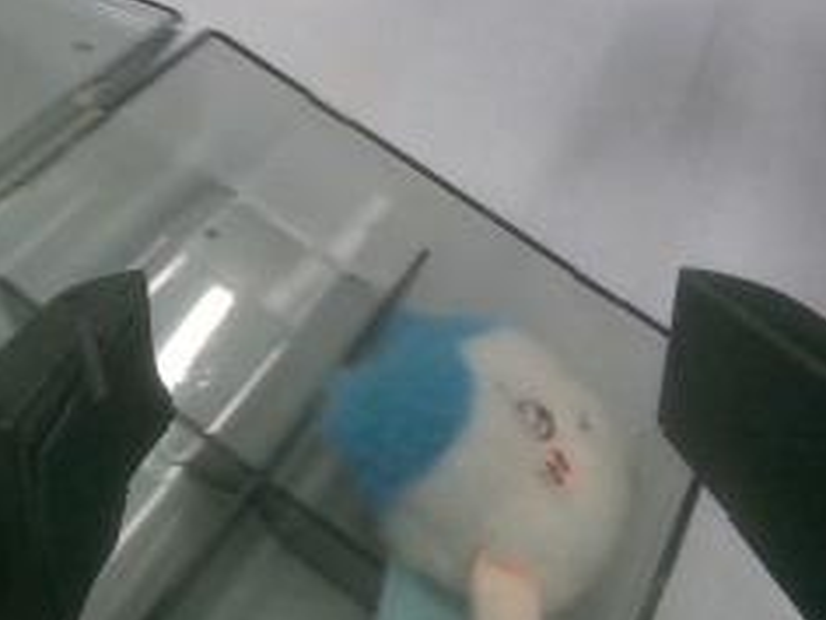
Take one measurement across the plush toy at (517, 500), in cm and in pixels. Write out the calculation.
True span ≈ 4.1 cm
Edges: (372, 500), (624, 500)
Span in the image = 624 - 372 = 252 px
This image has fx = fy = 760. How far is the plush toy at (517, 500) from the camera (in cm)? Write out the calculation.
Distance = focal length · true span / span in the image = 760 · 4.1 / 252 = 12.4 cm
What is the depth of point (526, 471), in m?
0.12
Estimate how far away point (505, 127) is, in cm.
22.0
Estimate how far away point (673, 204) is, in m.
0.22
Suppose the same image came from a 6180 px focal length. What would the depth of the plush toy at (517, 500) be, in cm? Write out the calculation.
Distance = focal length · true span / span in the image = 6180 · 4.1 / 252 = 100.5 cm
